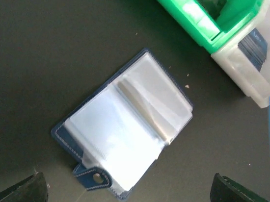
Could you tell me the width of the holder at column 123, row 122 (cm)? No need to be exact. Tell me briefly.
Edge to edge, the holder at column 123, row 122 spans 10cm.

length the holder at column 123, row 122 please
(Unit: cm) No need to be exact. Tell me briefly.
The estimate for the length of the holder at column 123, row 122 is 16cm.

